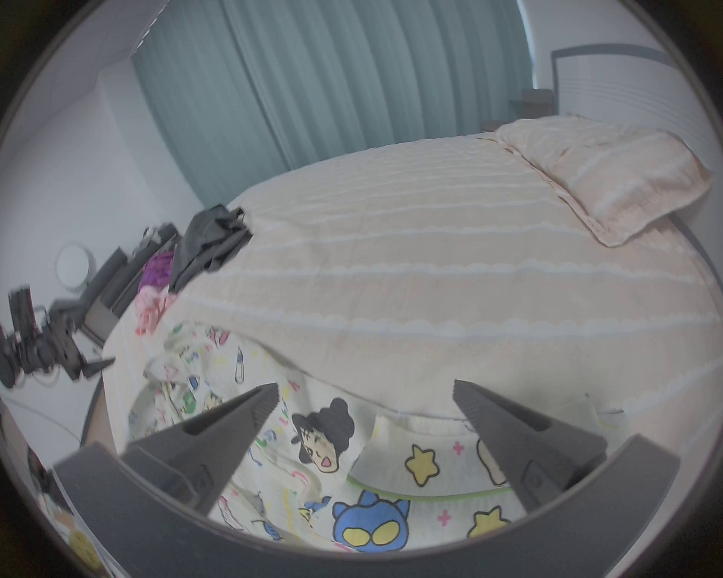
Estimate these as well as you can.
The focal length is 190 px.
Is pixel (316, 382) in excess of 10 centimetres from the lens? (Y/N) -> Y.
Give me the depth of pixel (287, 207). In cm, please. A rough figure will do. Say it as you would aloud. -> Fifty-four centimetres.
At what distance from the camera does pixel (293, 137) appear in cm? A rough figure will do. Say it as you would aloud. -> One hundred nineteen centimetres.
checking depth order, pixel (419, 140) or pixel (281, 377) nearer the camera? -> Pixel (281, 377).
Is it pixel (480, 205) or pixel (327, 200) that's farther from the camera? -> Pixel (327, 200).
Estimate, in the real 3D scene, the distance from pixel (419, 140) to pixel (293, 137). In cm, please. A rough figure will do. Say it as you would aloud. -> Ninety-eight centimetres.
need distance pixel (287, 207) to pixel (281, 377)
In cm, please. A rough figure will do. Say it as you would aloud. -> Fifty-two centimetres.
